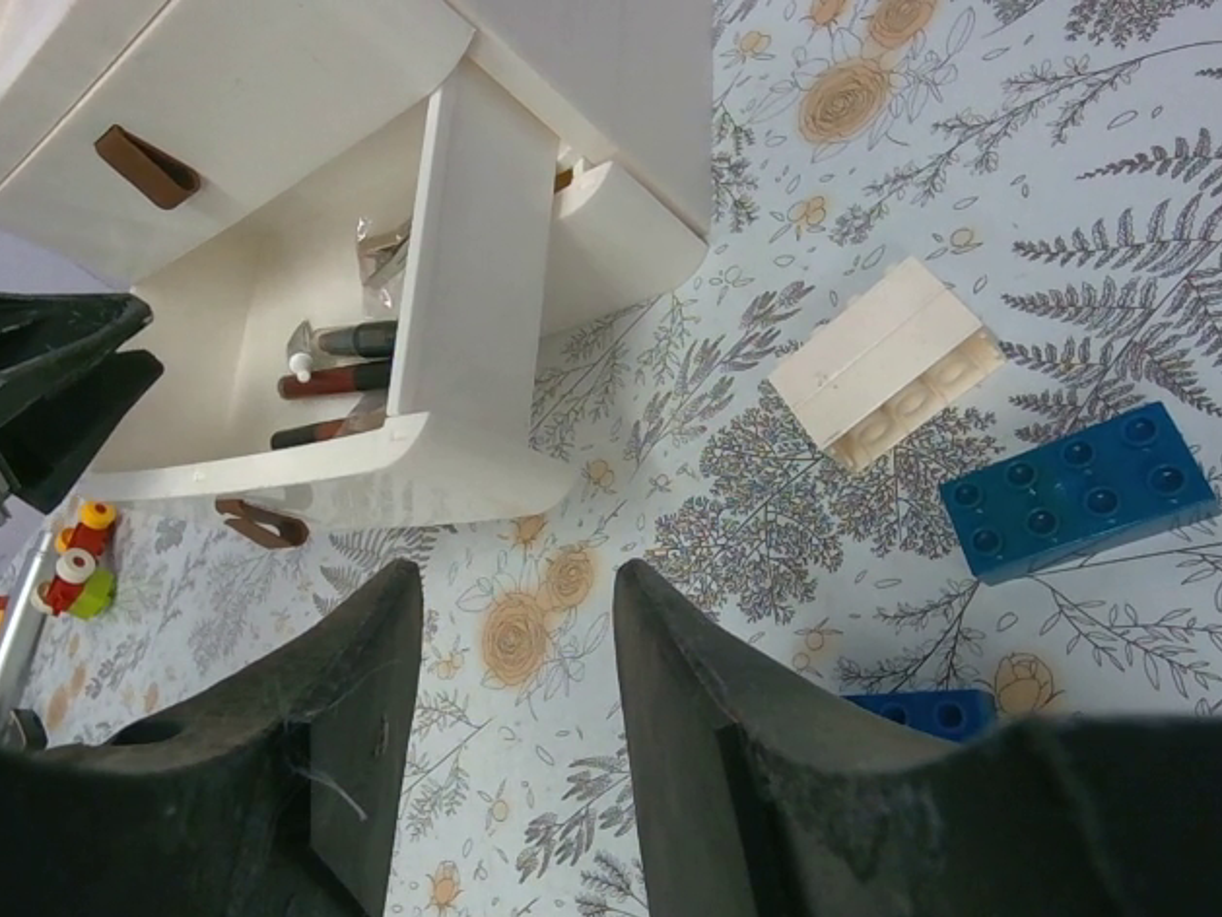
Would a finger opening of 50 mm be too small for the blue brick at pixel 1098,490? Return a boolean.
false
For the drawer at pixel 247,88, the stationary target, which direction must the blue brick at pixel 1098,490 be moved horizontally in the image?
left
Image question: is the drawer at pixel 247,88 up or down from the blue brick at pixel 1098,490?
up
